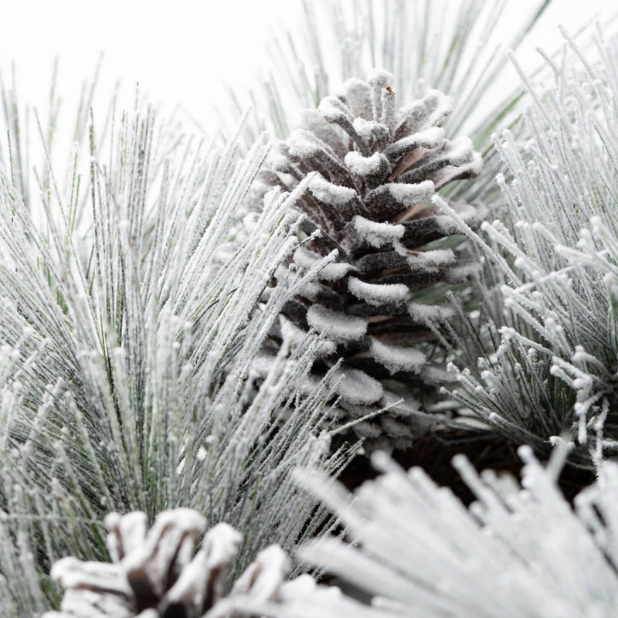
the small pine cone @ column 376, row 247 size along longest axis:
7.8 cm
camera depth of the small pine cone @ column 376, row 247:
20.9 cm
